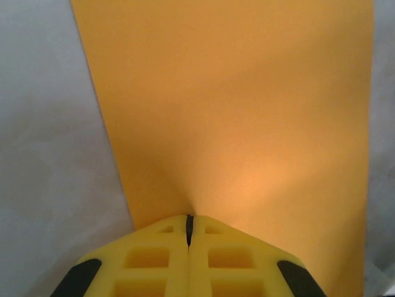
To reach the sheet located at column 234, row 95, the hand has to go right.
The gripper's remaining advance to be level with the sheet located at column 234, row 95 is 0.013 metres.
